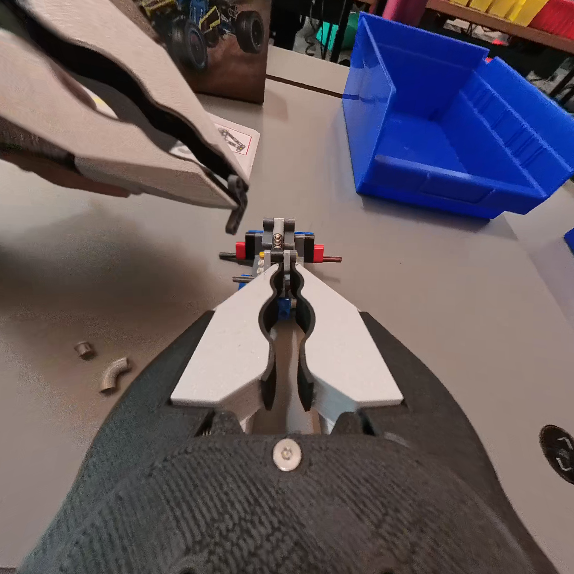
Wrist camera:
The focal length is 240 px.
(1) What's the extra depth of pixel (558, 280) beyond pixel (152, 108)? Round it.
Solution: 22 cm
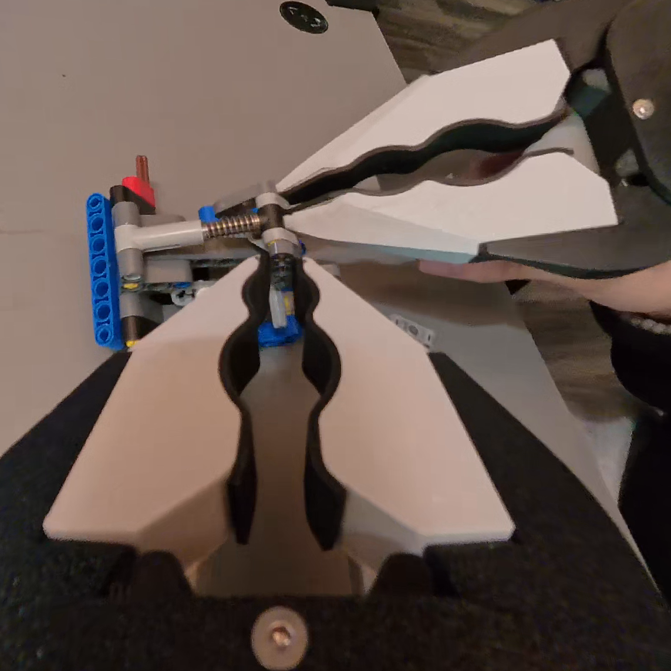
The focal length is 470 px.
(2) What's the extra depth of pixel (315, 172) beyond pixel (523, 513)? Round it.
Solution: 8 cm
